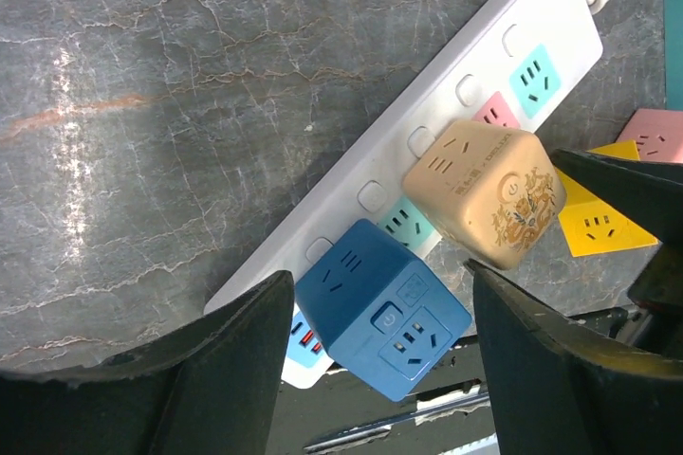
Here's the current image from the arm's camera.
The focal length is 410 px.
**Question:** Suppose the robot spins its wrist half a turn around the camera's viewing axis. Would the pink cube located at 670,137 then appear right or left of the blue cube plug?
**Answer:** left

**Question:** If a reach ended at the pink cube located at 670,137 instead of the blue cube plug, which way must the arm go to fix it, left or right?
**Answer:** left

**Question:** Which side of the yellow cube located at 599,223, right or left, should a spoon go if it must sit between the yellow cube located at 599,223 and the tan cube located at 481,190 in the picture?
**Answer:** left

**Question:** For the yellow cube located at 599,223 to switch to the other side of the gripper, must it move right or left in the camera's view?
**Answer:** left

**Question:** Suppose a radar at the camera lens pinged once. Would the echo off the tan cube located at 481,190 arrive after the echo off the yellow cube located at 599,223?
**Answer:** no

